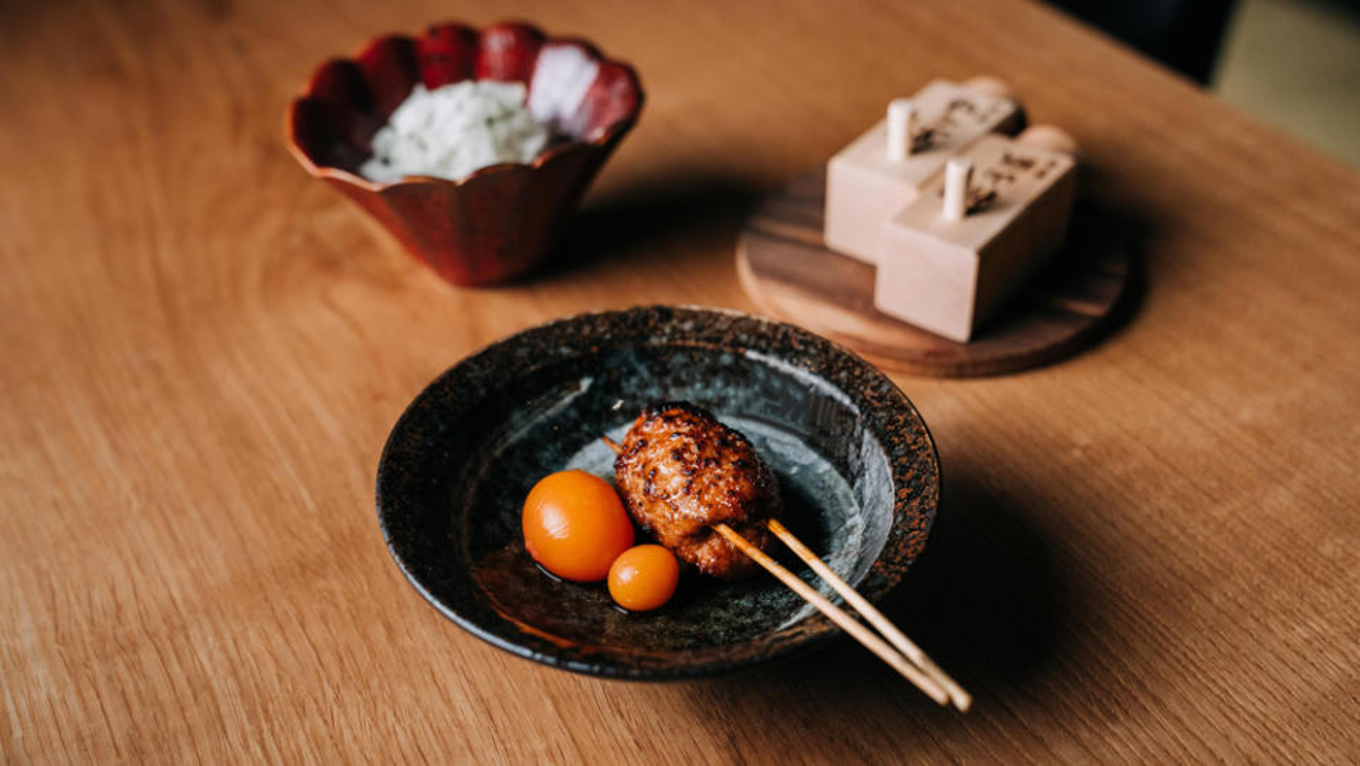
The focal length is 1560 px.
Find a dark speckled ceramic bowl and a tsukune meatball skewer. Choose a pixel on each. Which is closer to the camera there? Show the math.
Dark speckled ceramic bowl: at (603, 392), depth ≈ 50.8 cm
Tsukune meatball skewer: at (740, 521), depth ≈ 44.2 cm
Compare the depths: 44.2 < 50.8
Closer: tsukune meatball skewer
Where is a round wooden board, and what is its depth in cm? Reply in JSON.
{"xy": [906, 348], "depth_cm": 54.6}
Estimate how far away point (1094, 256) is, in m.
0.588
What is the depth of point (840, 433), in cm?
47.9
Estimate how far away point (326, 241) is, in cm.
64.6
